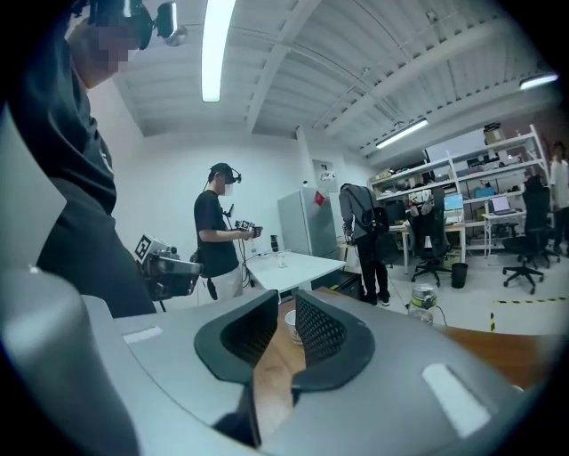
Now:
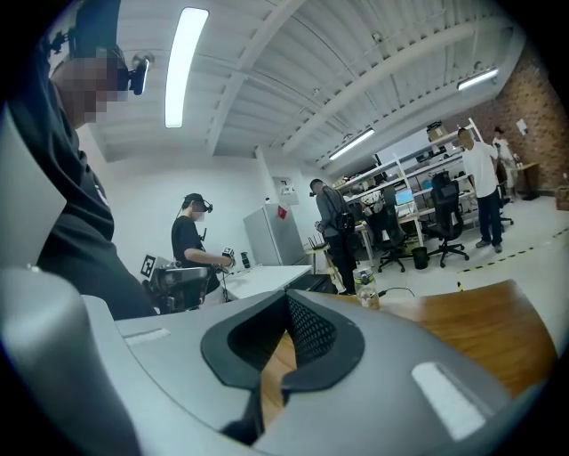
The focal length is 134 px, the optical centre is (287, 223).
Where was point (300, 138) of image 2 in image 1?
[346, 121]
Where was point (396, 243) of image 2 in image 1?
[437, 253]
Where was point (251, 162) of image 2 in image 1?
[291, 143]
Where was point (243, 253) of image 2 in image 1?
[272, 235]
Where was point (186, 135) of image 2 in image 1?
[224, 111]
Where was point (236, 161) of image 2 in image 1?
[276, 141]
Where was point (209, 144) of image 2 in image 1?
[248, 122]
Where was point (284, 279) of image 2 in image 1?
[311, 271]
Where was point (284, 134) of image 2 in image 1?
[328, 116]
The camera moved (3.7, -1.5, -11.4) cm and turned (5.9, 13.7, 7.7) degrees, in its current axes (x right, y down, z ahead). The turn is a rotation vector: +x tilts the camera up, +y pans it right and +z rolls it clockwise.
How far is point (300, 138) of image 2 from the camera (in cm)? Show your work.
Match in image 1: (346, 121)
Lens distortion: too large to triangulate
Depth by eye: about 234.7 cm
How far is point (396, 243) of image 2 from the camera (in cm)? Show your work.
Match in image 1: (437, 253)
Lens distortion: too large to triangulate
Depth by eye: about 159.9 cm
